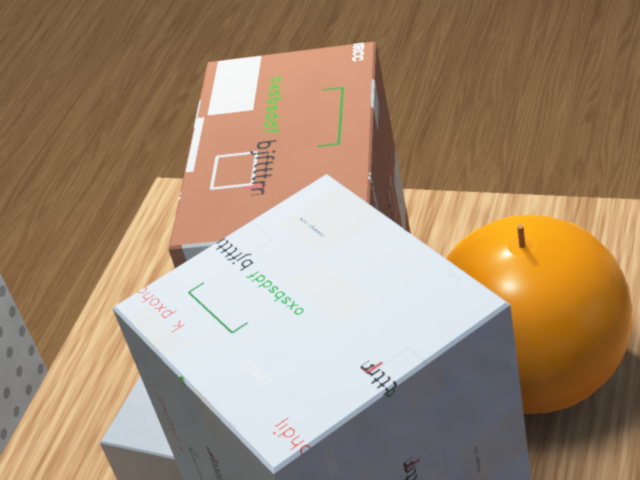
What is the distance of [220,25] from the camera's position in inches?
81.64

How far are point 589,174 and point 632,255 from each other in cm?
108.1

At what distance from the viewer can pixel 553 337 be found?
1.554 feet

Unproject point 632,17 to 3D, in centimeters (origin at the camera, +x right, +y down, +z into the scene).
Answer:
(46.3, -33.0, 187.7)

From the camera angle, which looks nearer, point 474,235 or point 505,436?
point 505,436

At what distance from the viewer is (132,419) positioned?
507 mm

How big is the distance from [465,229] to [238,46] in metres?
1.450

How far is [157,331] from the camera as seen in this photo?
312 millimetres

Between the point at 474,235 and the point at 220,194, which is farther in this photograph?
the point at 474,235

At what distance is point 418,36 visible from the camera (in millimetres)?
1944

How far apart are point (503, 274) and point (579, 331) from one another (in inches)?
1.39

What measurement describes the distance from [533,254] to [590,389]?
0.192 ft

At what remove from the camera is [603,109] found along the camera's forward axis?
1.730m

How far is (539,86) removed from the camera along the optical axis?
5.887 ft

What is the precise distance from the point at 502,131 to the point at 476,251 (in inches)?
49.73

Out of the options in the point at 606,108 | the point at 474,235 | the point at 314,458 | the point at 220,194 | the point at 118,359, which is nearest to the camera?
the point at 314,458

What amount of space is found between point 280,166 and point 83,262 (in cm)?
132.0

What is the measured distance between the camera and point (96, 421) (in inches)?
22.20

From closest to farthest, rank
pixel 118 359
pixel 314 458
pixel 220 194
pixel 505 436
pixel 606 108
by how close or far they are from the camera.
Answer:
pixel 314 458 → pixel 505 436 → pixel 220 194 → pixel 118 359 → pixel 606 108

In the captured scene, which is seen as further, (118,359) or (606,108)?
(606,108)

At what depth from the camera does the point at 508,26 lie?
1919 millimetres

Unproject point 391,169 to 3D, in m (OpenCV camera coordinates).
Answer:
(0.026, -0.026, 0.462)

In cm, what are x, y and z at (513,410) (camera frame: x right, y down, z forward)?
(4.9, 4.3, 32.0)
